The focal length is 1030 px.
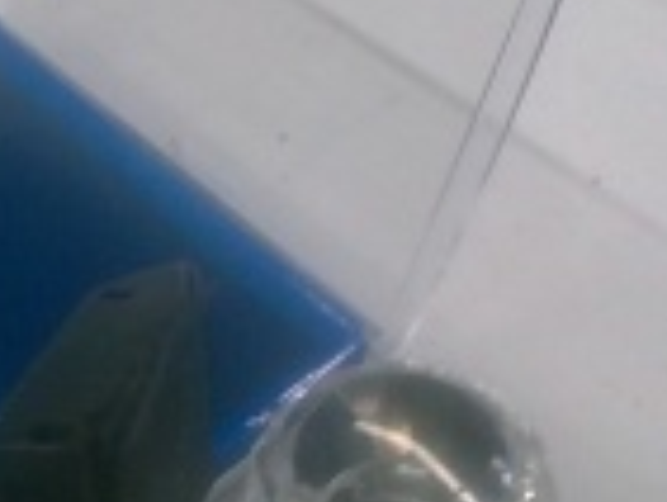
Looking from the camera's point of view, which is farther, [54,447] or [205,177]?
[205,177]

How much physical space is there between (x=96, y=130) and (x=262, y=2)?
0.045 metres

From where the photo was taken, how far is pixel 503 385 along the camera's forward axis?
0.654ft

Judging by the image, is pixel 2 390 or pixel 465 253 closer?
pixel 2 390

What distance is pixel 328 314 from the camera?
19.0 centimetres

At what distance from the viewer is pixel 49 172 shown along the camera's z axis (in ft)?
0.712

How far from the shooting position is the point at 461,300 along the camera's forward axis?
0.214 meters

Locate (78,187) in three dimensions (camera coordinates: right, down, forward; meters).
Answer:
(-0.052, -0.013, 0.214)

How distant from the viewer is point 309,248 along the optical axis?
0.220m

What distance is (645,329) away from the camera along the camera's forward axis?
0.209 metres

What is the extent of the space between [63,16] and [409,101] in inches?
3.63

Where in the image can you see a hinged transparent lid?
(295,30)

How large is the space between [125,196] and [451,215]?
70 mm

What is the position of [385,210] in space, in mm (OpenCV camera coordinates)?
(12, -9, 227)

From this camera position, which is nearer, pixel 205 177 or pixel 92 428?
pixel 92 428

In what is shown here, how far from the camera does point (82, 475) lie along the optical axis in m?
0.072

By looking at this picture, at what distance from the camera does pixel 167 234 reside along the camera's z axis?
205 millimetres

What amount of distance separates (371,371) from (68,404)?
0.143ft
